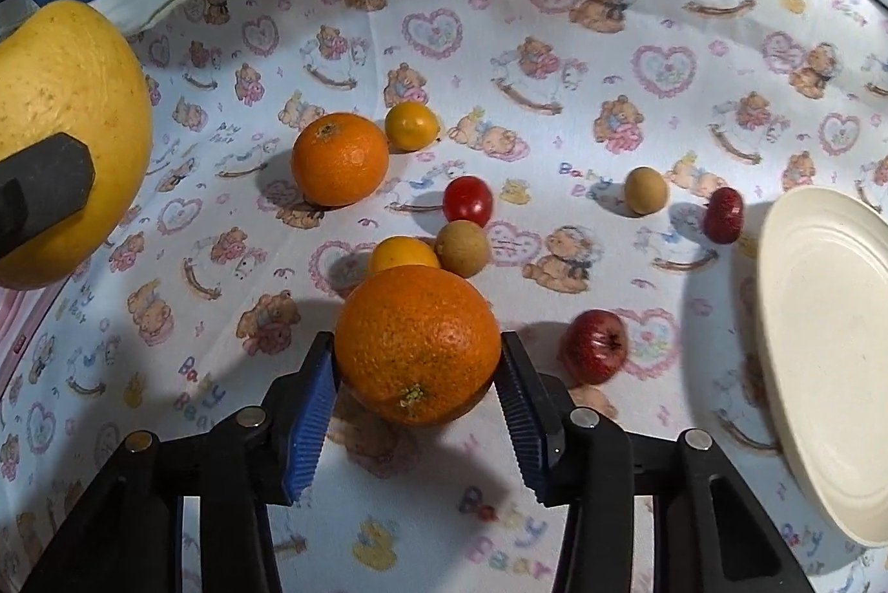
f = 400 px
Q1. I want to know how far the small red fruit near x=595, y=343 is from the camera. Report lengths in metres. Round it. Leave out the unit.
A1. 0.12

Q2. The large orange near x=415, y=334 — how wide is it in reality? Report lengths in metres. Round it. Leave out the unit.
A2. 0.04

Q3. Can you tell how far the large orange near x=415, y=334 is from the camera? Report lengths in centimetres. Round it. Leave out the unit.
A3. 10

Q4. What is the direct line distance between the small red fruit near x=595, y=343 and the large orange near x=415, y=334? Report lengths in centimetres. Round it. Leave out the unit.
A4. 7

